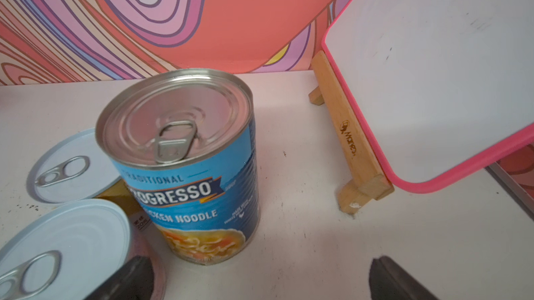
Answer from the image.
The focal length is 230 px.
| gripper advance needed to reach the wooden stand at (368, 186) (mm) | 70 |
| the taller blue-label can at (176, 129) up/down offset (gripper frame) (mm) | 38 up |
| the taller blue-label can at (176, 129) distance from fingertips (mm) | 81 |
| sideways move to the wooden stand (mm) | 74 to the right |
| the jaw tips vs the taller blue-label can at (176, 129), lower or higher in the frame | lower |
